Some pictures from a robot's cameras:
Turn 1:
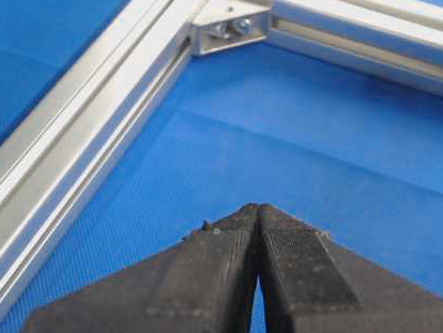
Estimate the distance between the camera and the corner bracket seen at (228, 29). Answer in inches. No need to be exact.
approximately 12 inches
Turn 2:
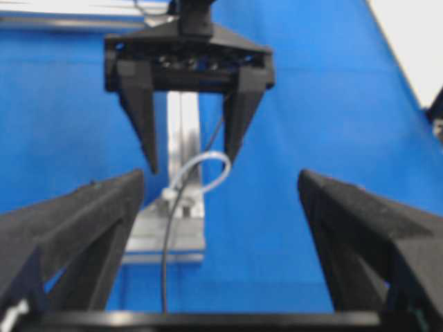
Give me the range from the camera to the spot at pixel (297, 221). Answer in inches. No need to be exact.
approximately 16 inches
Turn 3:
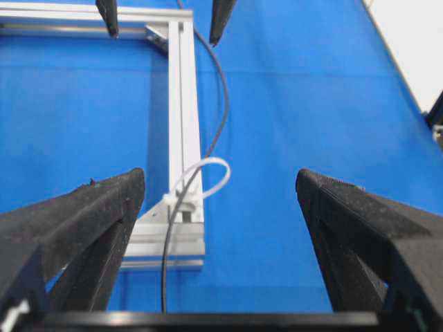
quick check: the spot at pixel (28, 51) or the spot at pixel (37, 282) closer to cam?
the spot at pixel (37, 282)
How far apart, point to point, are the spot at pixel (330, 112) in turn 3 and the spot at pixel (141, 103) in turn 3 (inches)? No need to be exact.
approximately 9 inches
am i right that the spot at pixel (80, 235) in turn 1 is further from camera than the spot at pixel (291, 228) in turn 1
yes
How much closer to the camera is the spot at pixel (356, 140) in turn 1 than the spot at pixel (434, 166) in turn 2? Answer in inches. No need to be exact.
8 inches
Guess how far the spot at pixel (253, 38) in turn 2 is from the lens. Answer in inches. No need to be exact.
approximately 23 inches
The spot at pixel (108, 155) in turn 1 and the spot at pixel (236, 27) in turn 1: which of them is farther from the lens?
the spot at pixel (236, 27) in turn 1
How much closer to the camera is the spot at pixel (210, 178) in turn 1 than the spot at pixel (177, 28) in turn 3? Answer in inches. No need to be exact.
11 inches
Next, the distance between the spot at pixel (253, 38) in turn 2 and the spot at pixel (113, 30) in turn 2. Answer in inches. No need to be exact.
approximately 7 inches
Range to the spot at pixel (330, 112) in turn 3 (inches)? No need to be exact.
approximately 20 inches
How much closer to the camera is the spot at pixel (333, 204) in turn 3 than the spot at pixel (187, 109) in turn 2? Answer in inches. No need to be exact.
13 inches
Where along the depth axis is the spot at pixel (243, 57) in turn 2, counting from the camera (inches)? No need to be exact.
approximately 14 inches
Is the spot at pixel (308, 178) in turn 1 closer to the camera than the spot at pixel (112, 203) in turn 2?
no
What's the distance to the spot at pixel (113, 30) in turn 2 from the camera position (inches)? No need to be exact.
approximately 21 inches
